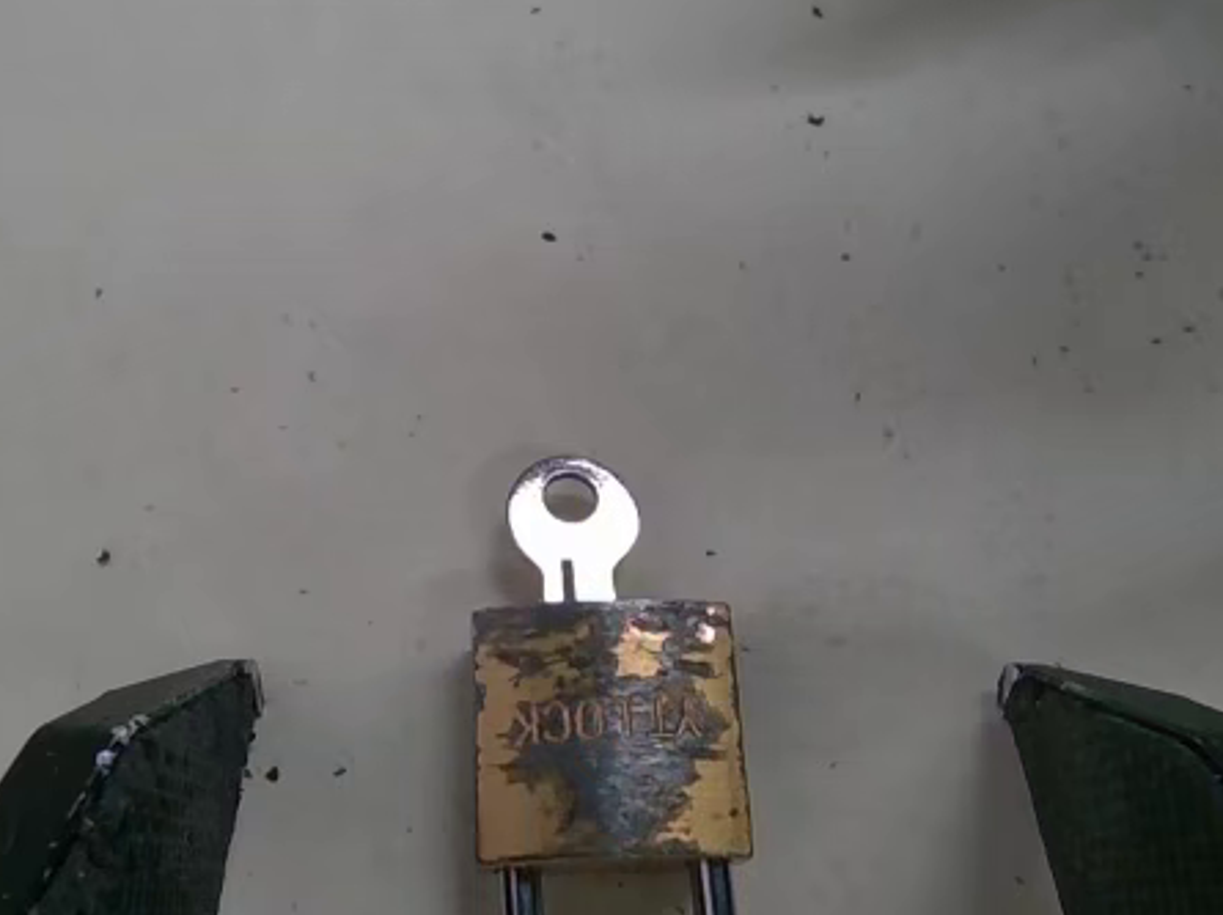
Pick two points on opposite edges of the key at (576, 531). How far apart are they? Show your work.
Physical span: about 1.2 cm
Edges: (512, 531), (638, 531)
Apparent span = 638 - 512 = 126 px
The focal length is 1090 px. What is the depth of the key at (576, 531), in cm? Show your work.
Depth = focal length * physical span / apparent span = 1090 * 1.2 / 126 = 10.4 cm
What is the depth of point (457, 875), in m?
0.100
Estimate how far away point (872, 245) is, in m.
0.123
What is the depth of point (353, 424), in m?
0.116
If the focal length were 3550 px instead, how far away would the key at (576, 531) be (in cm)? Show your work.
Depth = focal length * physical span / apparent span = 3550 * 1.2 / 126 = 33.8 cm
